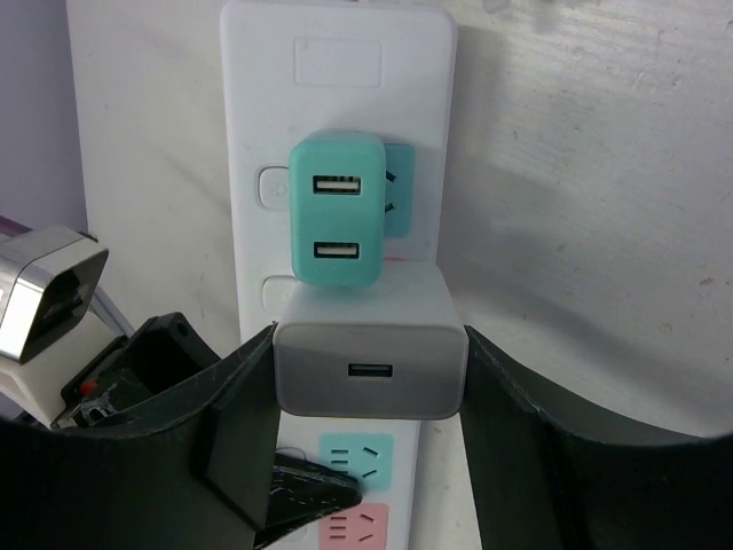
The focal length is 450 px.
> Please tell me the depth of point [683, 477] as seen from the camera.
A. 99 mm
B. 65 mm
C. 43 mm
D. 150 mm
C
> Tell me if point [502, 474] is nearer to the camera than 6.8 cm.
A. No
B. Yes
A
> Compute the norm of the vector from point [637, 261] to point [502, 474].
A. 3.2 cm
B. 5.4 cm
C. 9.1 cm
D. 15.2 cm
C
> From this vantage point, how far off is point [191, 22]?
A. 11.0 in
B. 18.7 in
A
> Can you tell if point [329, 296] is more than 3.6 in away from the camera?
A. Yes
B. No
A
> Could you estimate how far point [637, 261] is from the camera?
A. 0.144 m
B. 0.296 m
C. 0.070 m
A
